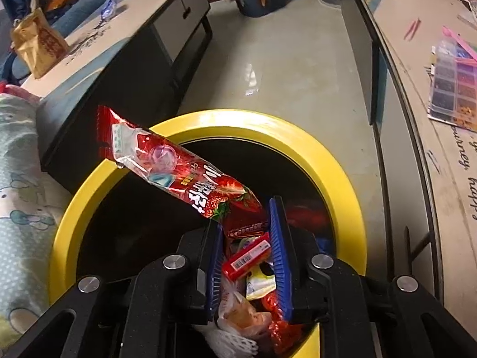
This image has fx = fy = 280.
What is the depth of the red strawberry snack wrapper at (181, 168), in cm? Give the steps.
Physical size ≈ 2.1 cm
Opposite edges: (166, 192), (191, 153)
Size in the image = √((191 − 166)² + (192 − 153)²) = 46 px
Distance = focal length × physical size ÷ size in the image = 280 × 2.1 ÷ 46 = 12.8 cm
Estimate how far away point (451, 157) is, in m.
0.243
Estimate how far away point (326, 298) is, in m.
0.067
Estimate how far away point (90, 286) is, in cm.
6.2
